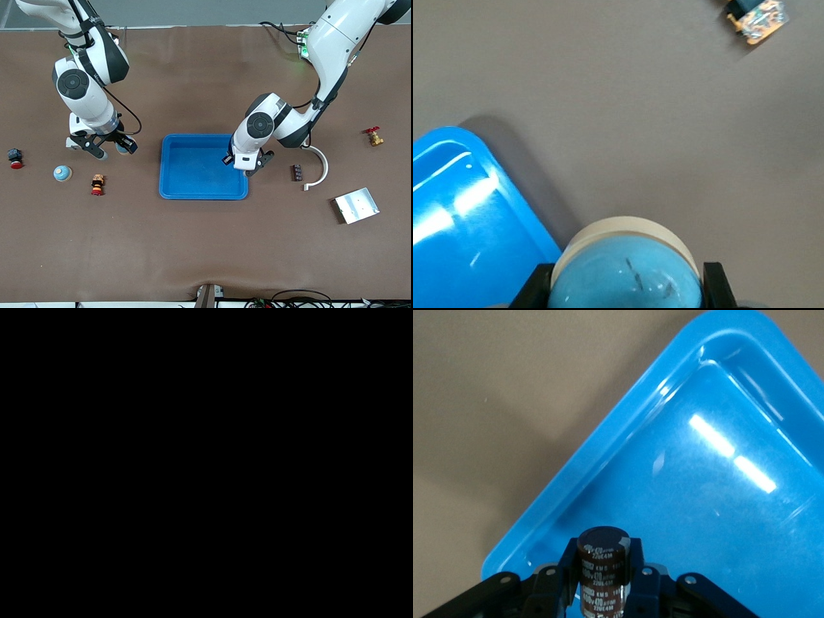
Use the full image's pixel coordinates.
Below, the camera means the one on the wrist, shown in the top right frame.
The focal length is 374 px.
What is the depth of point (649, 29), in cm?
32.1
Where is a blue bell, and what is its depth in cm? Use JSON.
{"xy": [627, 296], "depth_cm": 11.8}
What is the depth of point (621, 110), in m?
0.329
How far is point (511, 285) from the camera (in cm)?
34.8
